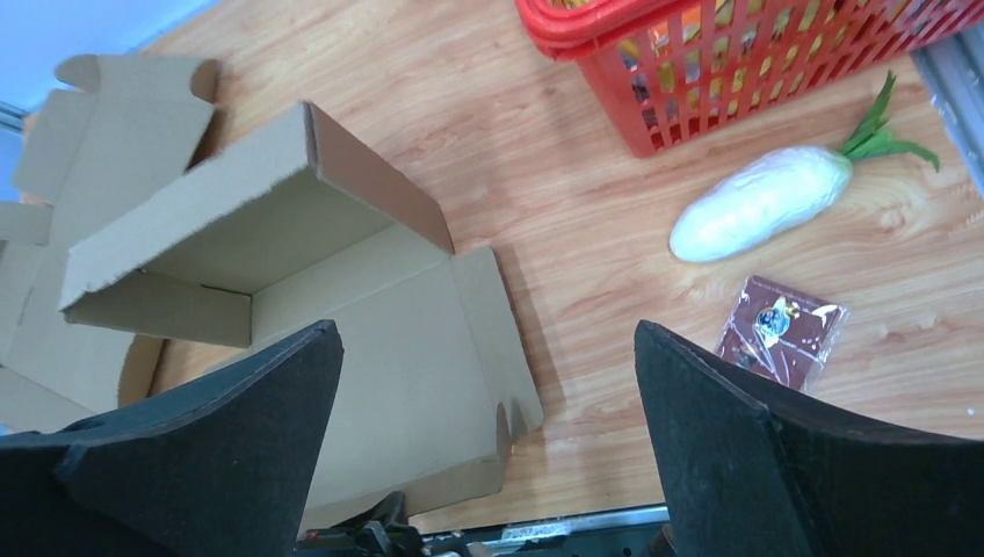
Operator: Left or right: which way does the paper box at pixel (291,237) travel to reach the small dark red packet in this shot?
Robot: right
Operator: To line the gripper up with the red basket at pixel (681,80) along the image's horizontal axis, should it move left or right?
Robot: right
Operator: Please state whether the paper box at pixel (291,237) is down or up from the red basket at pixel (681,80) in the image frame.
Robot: down
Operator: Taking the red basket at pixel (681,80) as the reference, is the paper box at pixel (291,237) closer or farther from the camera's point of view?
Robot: farther
